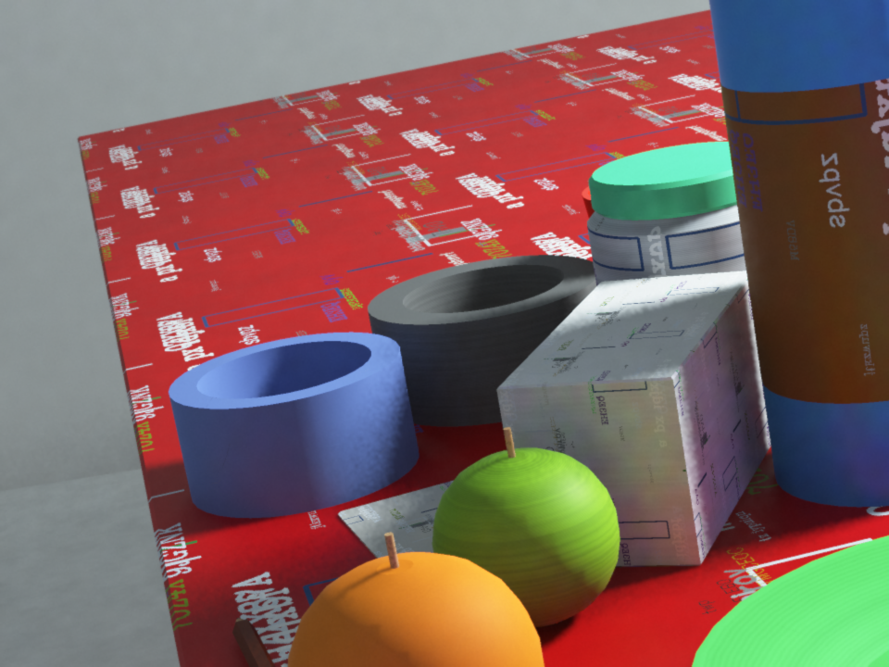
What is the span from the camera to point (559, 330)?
31.86 inches

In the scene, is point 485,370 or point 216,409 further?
point 485,370

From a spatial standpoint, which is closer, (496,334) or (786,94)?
(786,94)

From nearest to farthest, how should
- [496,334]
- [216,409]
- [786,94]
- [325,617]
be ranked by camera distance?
[325,617], [786,94], [216,409], [496,334]

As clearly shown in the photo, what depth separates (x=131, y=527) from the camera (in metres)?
3.282

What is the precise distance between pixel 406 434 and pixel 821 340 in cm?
21.0

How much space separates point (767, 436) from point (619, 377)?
130mm

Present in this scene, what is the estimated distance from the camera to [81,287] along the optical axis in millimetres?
3479

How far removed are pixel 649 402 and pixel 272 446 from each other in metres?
0.194

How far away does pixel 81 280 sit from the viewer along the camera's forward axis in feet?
11.404

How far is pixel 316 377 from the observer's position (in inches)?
37.30

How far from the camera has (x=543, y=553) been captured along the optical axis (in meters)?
0.689

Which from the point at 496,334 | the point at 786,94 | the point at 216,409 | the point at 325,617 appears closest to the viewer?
the point at 325,617

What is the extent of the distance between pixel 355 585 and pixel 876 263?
0.810 ft

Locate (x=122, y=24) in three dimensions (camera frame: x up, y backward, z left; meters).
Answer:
(0.489, -3.362, 0.510)

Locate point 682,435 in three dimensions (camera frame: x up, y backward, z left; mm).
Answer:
(-35, -734, -82)

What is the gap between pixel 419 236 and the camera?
4.368ft

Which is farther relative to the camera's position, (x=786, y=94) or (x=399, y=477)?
(x=399, y=477)

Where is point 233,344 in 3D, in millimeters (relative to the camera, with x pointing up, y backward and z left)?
(-6, -1155, 115)

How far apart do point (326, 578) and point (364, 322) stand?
1.203ft

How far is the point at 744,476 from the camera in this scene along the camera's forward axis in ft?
2.652

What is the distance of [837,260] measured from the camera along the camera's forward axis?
0.748 m

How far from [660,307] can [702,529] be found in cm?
10.3
